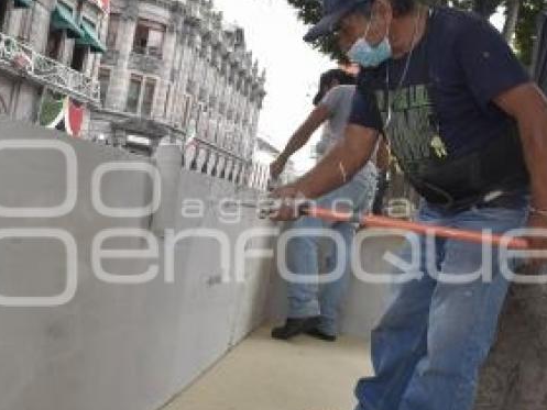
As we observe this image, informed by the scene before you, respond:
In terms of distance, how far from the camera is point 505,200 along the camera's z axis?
2340 millimetres

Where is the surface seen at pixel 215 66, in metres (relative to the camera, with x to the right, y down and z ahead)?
(-3.93, -9.25, 48.50)

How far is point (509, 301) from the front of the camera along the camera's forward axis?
2.98m

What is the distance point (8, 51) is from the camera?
76.0ft

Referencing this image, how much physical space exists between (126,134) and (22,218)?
38802mm

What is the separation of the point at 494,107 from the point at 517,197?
296 mm

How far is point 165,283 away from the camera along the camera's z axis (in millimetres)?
2554

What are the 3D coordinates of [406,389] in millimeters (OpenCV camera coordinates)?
(430, 602, 2395)

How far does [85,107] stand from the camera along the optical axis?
29.1m

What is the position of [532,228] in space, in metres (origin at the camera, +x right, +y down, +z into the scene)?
(0.77, 0.07, 2.24)

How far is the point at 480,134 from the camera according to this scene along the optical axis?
2.31 meters

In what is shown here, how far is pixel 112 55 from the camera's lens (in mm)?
39374

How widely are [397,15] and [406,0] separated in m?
0.06

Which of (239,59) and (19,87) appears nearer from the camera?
(19,87)

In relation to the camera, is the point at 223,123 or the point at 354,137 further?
the point at 223,123

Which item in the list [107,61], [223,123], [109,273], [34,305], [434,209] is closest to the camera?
[34,305]

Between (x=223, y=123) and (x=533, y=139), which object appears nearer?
(x=533, y=139)

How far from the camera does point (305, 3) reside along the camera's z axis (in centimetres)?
1196

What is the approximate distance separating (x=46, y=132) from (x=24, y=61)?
24.3 metres

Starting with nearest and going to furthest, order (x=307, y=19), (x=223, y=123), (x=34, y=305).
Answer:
(x=34, y=305) → (x=307, y=19) → (x=223, y=123)

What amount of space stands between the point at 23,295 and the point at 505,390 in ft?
6.99

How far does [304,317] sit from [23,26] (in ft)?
76.9

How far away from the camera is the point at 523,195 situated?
7.75 feet
